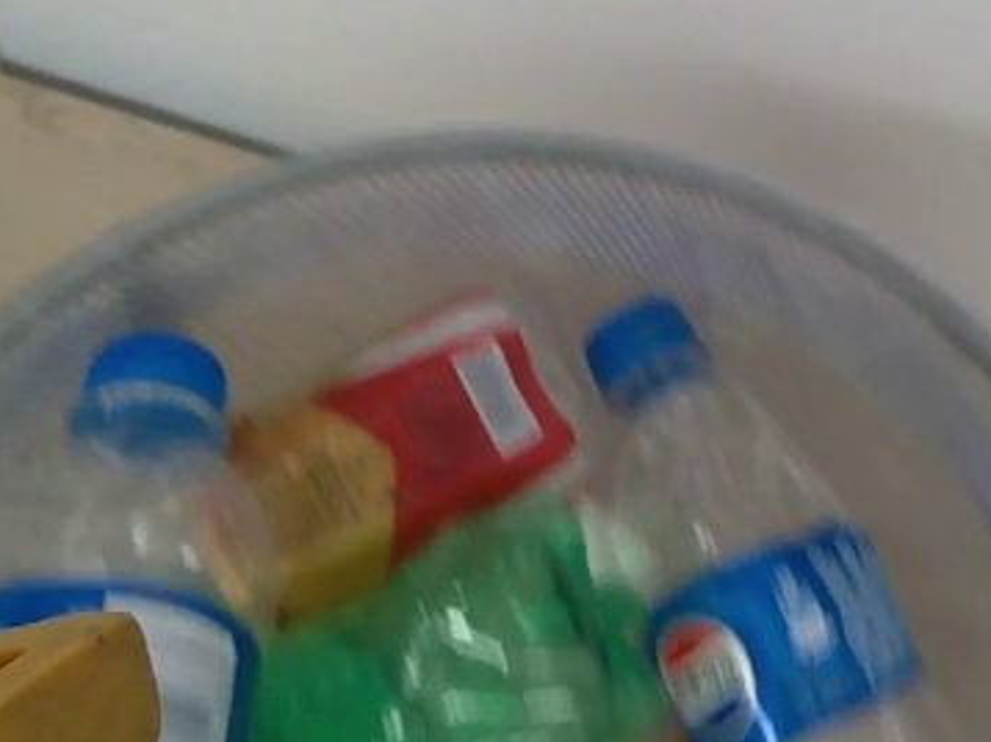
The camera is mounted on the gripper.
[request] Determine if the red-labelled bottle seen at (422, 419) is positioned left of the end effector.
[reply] yes
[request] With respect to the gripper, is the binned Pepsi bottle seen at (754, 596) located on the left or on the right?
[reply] right
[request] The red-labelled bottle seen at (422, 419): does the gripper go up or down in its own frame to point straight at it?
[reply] down
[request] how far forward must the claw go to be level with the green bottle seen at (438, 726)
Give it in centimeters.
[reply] 7.8 centimeters
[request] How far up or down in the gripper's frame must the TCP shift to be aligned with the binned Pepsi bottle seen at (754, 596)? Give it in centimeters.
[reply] down: 10.1 centimeters
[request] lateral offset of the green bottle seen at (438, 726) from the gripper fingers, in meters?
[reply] left: 0.042 meters
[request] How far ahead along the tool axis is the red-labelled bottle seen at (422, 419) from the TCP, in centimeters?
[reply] 14.5 centimeters
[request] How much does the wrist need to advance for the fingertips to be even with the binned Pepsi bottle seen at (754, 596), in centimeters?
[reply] 11.6 centimeters
